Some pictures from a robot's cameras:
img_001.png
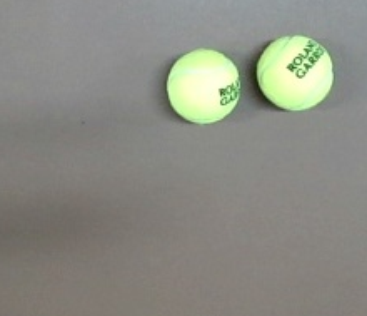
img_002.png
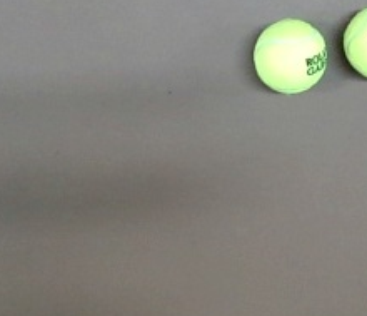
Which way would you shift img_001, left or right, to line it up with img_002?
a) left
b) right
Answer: b
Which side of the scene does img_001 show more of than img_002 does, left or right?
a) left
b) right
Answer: b
